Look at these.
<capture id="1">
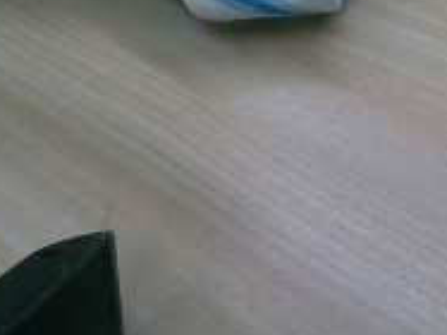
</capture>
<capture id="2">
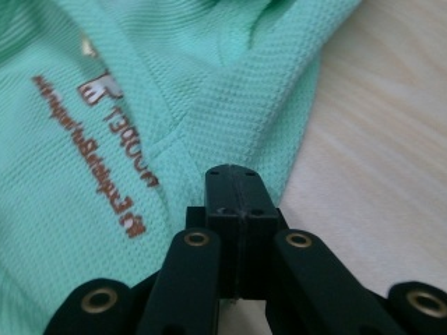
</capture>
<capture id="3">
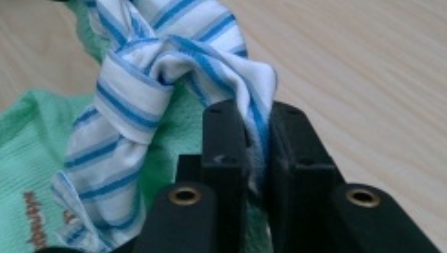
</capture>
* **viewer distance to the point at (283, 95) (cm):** 24.9
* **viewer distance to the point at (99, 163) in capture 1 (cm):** 12.4
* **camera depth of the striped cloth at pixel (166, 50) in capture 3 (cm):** 9.3
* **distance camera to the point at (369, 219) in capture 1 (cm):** 10.5
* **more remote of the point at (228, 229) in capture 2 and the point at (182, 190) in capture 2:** point at (182, 190) in capture 2
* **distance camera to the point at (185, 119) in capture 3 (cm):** 11.6
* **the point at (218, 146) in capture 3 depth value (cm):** 7.9
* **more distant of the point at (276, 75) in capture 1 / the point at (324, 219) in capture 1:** point at (276, 75) in capture 1
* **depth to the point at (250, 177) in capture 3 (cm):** 9.3
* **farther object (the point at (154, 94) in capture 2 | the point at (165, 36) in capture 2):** point at (165, 36) in capture 2
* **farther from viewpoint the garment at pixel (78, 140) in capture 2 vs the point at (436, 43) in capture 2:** point at (436, 43) in capture 2
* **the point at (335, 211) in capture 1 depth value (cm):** 10.7
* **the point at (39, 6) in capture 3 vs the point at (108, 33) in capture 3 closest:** point at (108, 33) in capture 3
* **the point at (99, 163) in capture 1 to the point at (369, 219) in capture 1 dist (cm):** 6.1
